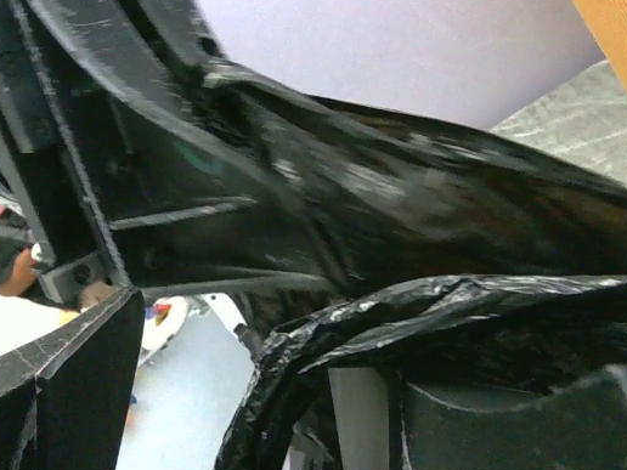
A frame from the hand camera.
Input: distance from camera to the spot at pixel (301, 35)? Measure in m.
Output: 0.622 meters
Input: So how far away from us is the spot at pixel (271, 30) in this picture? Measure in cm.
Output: 61.4 centimeters
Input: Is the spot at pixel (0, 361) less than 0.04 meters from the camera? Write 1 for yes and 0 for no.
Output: 0
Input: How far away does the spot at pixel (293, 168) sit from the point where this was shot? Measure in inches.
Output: 4.8 inches
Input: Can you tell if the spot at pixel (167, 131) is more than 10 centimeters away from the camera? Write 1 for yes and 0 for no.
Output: 1
